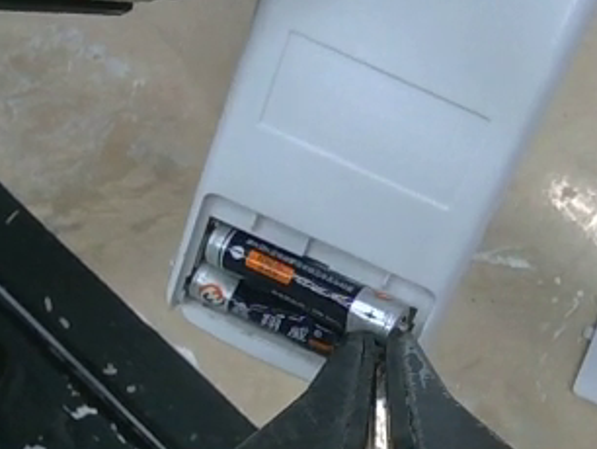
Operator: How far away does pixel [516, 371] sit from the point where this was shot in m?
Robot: 0.295
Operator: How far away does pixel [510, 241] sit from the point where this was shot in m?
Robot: 0.299
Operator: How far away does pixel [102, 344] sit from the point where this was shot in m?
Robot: 0.339
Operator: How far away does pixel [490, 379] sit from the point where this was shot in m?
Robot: 0.297
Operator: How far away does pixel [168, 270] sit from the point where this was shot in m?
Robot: 0.332
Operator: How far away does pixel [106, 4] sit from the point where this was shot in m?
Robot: 0.161
